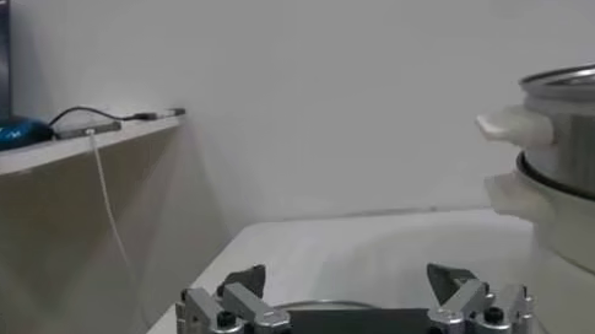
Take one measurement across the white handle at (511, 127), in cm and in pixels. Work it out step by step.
True size ≈ 5.3 cm
Endpoints: (479, 127), (552, 127)
Size in the image = 552 - 479 = 73 px
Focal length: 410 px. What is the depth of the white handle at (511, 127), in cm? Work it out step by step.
Distance from the camera = focal length · true size / size in the image = 410 · 5.3 / 73 = 29.8 cm
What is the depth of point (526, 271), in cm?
45.4
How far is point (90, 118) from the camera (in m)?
0.618
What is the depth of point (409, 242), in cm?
57.5
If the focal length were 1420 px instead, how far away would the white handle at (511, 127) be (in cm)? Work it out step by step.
Distance from the camera = focal length · true size / size in the image = 1420 · 5.3 / 73 = 103.1 cm
